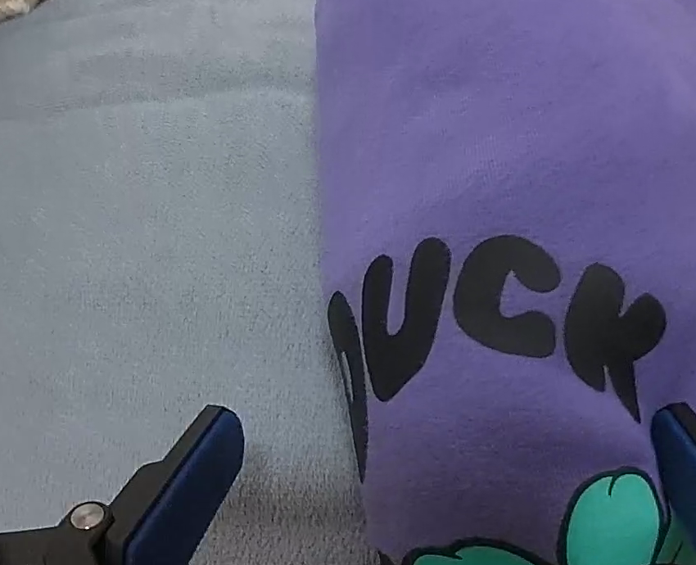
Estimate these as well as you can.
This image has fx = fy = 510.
> Camera-to-spot at column 45, row 86 range?
Around 9.6in.
> How far is the spot at column 133, row 522 from where the picture was taken?
It's 3.0in away.
> distance from the spot at column 244, row 7 to the spot at column 251, row 326?
My estimate is 8.3in.
